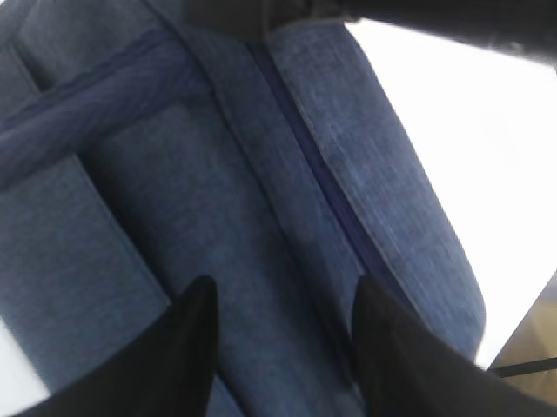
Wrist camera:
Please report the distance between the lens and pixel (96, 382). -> ~2.8 inches.
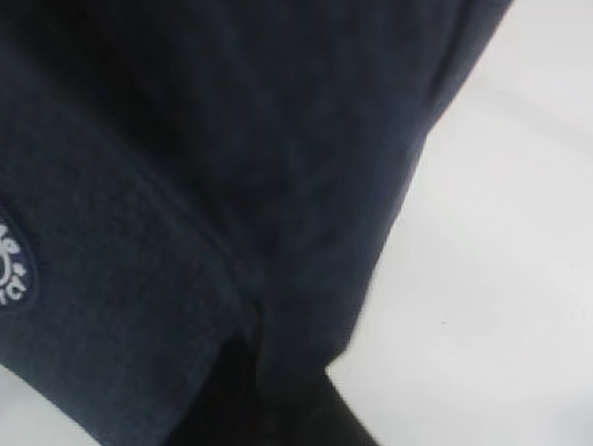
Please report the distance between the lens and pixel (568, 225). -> ~9.9 inches.
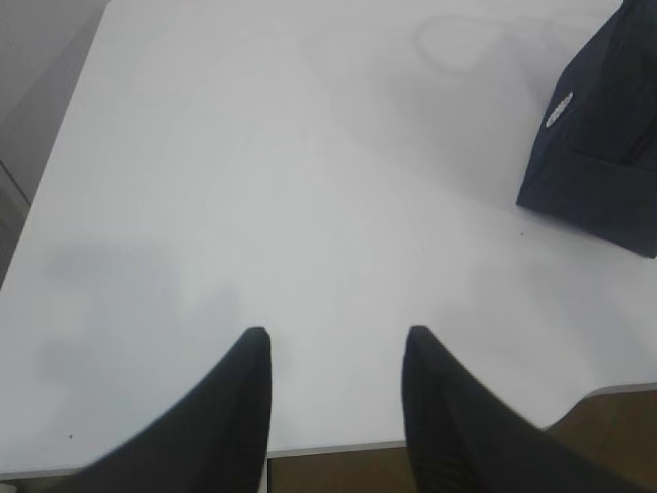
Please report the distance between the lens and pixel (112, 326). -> ~14.9 inches.
